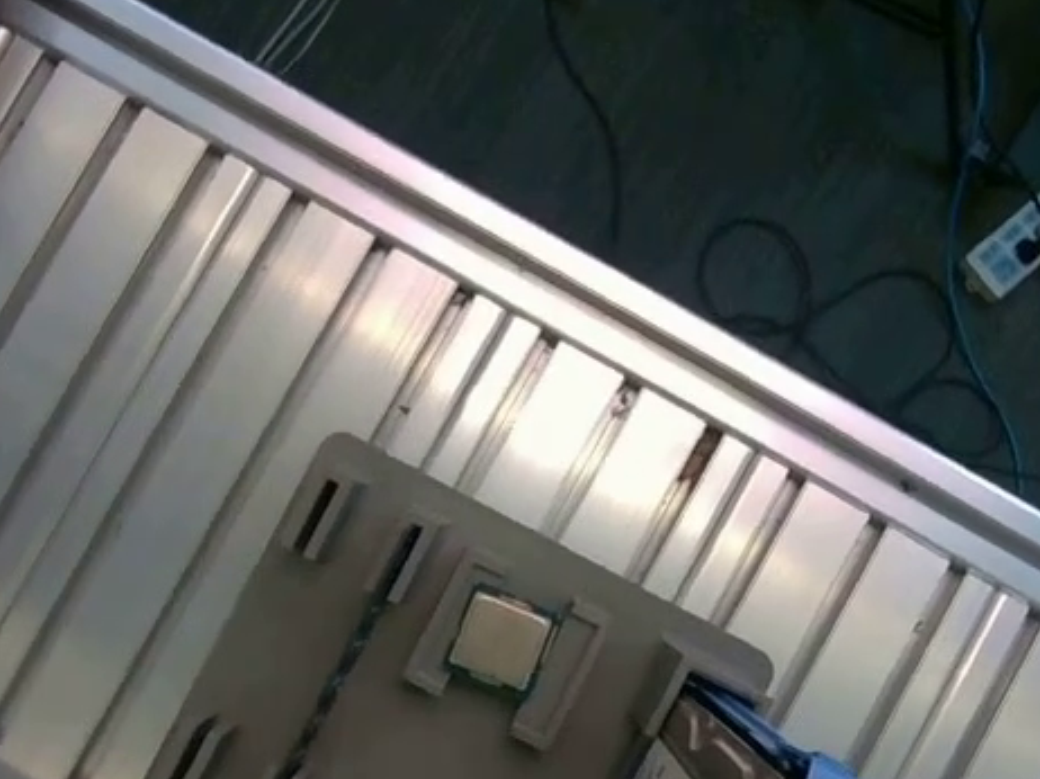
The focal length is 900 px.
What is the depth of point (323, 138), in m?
0.373
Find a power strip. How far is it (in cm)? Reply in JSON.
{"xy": [996, 269], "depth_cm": 122.8}
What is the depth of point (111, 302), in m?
0.369
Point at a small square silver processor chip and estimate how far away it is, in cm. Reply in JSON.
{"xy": [500, 638], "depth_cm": 34.9}
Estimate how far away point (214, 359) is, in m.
0.374
